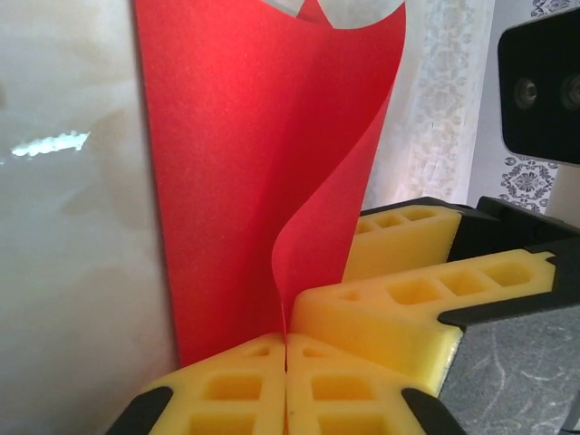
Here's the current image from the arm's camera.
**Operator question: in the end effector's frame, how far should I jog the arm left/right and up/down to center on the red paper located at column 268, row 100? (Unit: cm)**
0.5 centimeters left / 6.0 centimeters up

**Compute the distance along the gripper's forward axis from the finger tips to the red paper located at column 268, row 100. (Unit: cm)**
~2.2 centimeters

